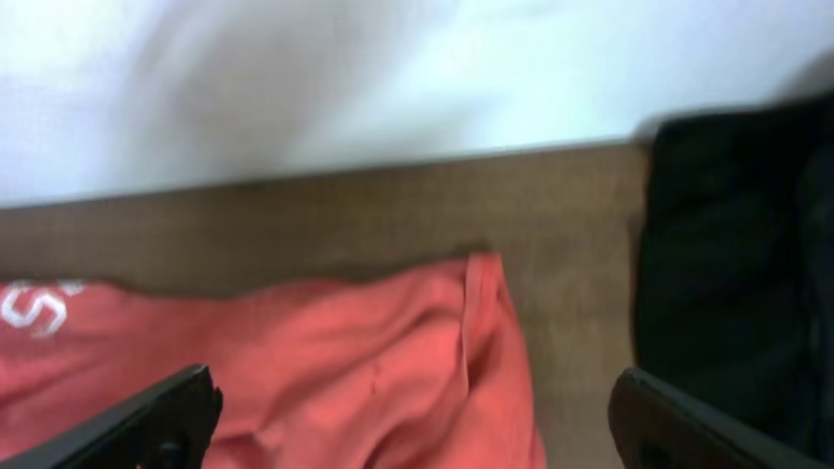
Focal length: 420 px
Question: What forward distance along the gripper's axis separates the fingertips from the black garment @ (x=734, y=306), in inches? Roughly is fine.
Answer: ~4 inches

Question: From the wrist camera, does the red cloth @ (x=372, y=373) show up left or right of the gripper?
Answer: Left

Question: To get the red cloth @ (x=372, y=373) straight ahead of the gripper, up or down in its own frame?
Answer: Down

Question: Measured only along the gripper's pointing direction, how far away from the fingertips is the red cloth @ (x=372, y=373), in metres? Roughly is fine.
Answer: ~0.11 metres

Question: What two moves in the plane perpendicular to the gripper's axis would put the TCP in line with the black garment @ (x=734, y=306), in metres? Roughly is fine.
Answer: Right by 0.16 metres, then down by 0.05 metres

